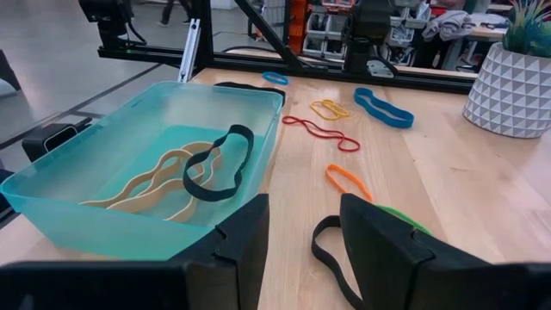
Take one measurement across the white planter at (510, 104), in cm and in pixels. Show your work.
Real size ≈ 12.1 cm
Edge pixels: (502, 133), (526, 55)
Apparent size = √((526 - 502)² + (133 - 55)²) = 82 px
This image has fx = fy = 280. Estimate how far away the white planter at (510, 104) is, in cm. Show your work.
Depth = focal length · real size / apparent size = 280 · 12.1 / 82 = 41.3 cm
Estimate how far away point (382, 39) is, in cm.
59.4
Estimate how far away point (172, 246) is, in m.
0.207
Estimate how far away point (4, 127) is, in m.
1.932
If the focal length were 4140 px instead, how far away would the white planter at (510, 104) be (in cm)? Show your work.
Depth = focal length · real size / apparent size = 4140 · 12.1 / 82 = 610.9 cm
